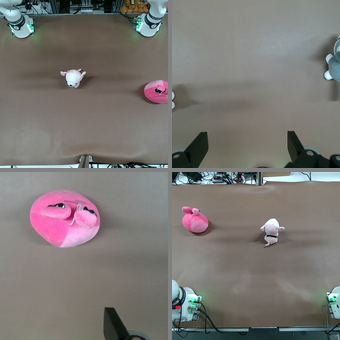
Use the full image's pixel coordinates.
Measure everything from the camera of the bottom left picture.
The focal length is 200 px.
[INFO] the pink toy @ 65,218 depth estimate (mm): 411
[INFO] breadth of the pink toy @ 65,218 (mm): 162
